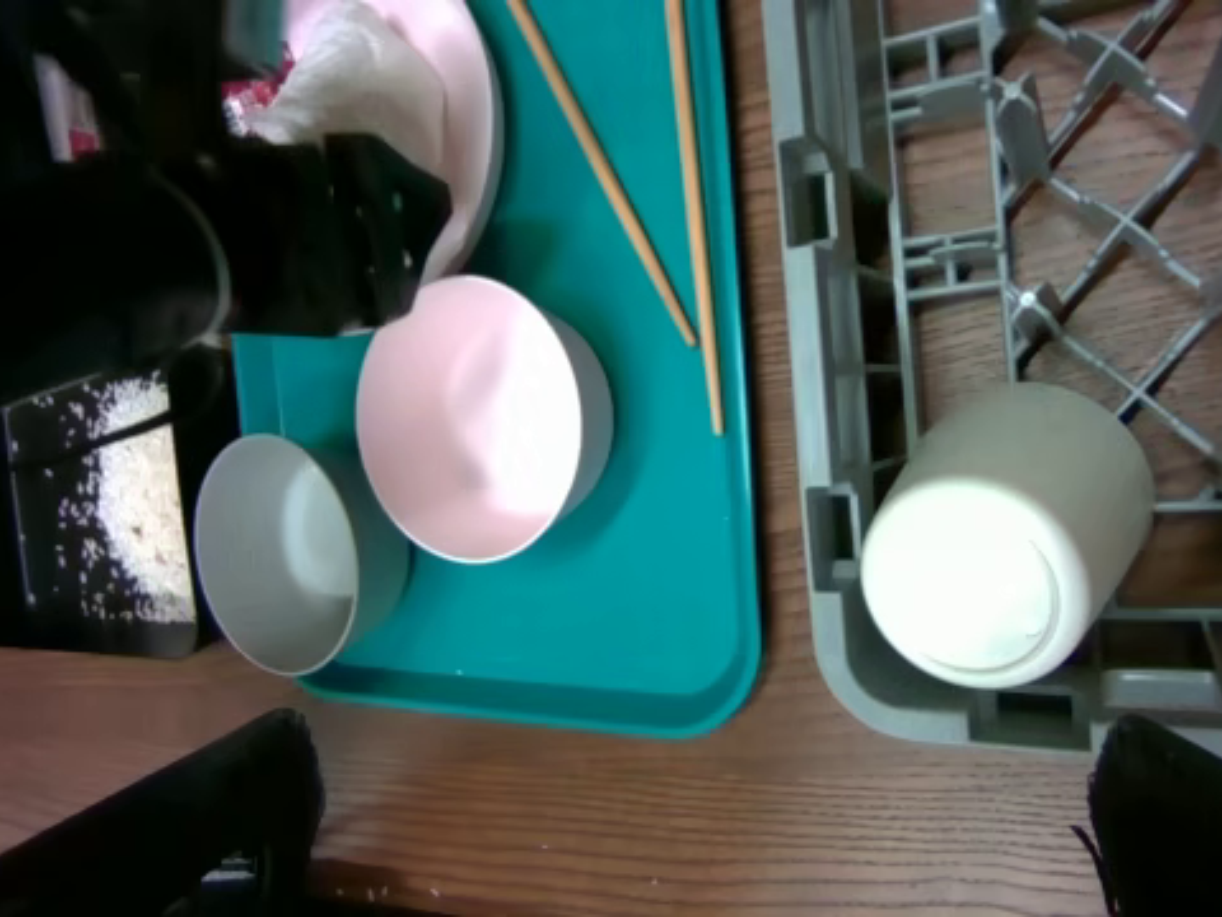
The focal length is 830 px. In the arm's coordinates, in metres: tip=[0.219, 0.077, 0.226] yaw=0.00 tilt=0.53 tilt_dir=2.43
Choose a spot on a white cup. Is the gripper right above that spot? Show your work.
White cup: pixel (1011, 520)
Spot straight below the gripper: (904, 556)
Error right in the image ≈ 0.024 m
Error up in the image ≈ 0.011 m
Image right, in the arm's axes = (cos(yaw), sin(yaw)) = (cos(0.00), sin(0.00)) = (1.000, 0.000)
Image up, in the arm's axes = (-sin(yaw), cos(yaw)) = (0.000, 1.000)
Move = error right × image right + error up × image up = 0.024 × (1.000, 0.000) + 0.011 × (0.000, 1.000) = (0.024, 0.011) m
New position = tip + move = (0.219, 0.077) + (0.024, 0.011) = (0.243, 0.088) m
Length of the move = √(0.024² + 0.011²) = 0.026 m
Lined up (within 0.02 m)? 0.026 ≥ 0.02, so no
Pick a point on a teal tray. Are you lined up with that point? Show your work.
Teal tray: pixel (594, 635)
Spot straight below the gripper: (904, 556)
Error right in the image ≈ -0.162 m
Error up in the image ≈ -0.075 m
Image right, in the arm's axes = (cos(yaw), sin(yaw)) = (cos(0.00), sin(0.00)) = (1.000, 0.000)
Image up, in the arm's axes = (-sin(yaw), cos(yaw)) = (0.000, 1.000)
Move = error right × image right + error up × image up = -0.162 × (1.000, 0.000) + (-0.075) × (0.000, 1.000) = (-0.162, -0.075) m
New position = tip + move = (0.219, 0.077) + (-0.162, -0.075) = (0.057, 0.002) m
Length of the move = √((-0.162)² + (-0.075)²) = 0.179 m
Lined up (within 0.02 m)? 0.179 ≥ 0.02, so no
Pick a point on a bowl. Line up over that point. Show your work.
Bowl: pixel (487, 406)
Spot straight below the gripper: (904, 556)
Error right in the image ≈ -0.215 m
Error up in the image ≈ 0.030 m
Image right, in the arm's axes = (cos(yaw), sin(yaw)) = (cos(0.00), sin(0.00)) = (1.000, 0.000)
Image up, in the arm's axes = (-sin(yaw), cos(yaw)) = (0.000, 1.000)
Move = error right × image right + error up × image up = -0.215 × (1.000, 0.000) + 0.030 × (0.000, 1.000) = (-0.215, 0.030) m
New position = tip + move = (0.219, 0.077) + (-0.215, 0.030) = (0.004, 0.107) m
Length of the move = √((-0.215)² + 0.030²) = 0.217 m
Lined up already (within 0.02 m)? 0.217 ≥ 0.02, so no
